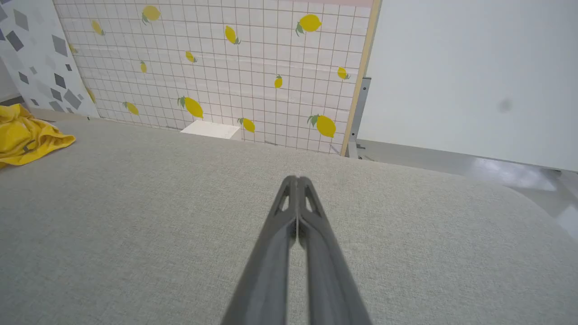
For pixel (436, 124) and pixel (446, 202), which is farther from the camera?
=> pixel (436, 124)
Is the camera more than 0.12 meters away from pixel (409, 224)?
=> yep
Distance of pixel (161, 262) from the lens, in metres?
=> 0.222
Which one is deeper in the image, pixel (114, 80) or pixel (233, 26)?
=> pixel (114, 80)
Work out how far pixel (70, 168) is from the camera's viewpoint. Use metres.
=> 0.338
